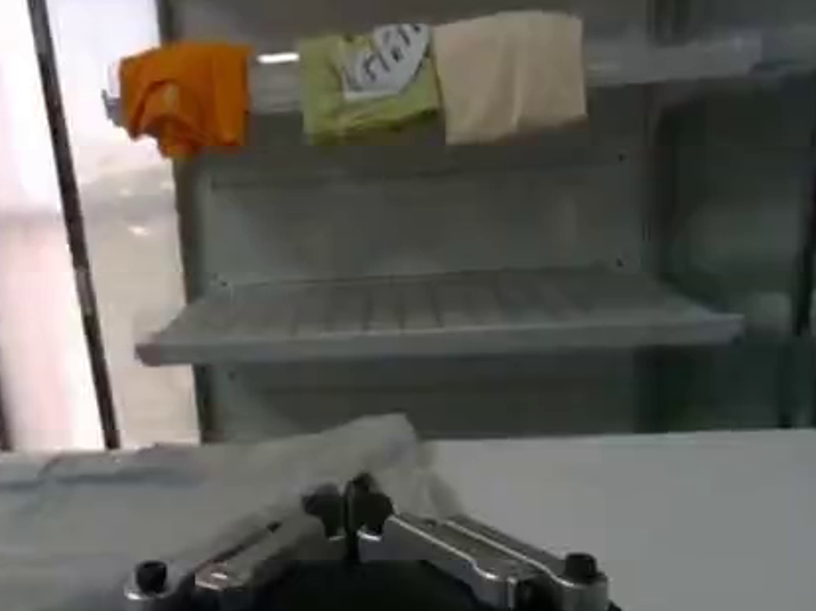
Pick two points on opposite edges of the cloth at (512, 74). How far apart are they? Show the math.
True size ≈ 18.8 cm
Endpoints: (440, 85), (583, 64)
Size in pixels = sqrt((583 - 440)^2 + (85 - 64)^2) = 145 px
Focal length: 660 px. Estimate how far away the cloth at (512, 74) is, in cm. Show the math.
Distance = focal length * true size / size in pixels = 660 * 18.8 / 145 = 85.6 cm
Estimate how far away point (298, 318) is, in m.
1.097
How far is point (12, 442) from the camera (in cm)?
182.4
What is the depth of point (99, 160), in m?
1.548
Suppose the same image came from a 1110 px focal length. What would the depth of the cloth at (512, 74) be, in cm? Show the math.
Distance = focal length * true size / size in pixels = 1110 * 18.8 / 145 = 143.9 cm
